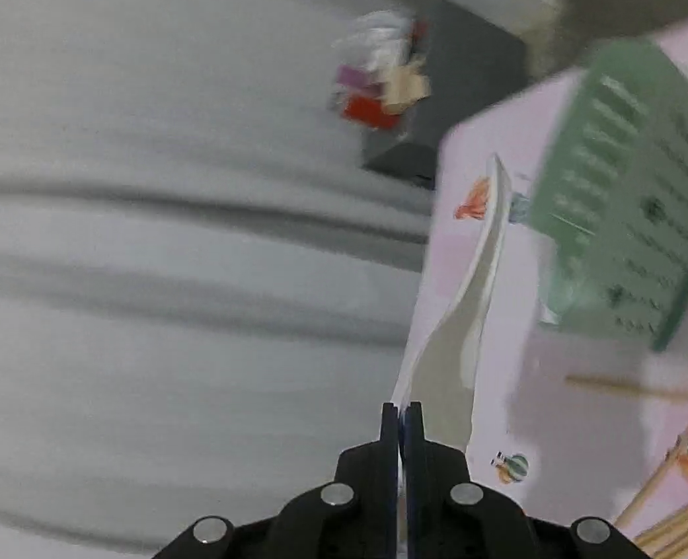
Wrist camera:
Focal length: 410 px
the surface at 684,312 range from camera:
0.23 metres
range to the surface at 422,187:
1.34 metres
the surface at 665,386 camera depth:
0.24 metres
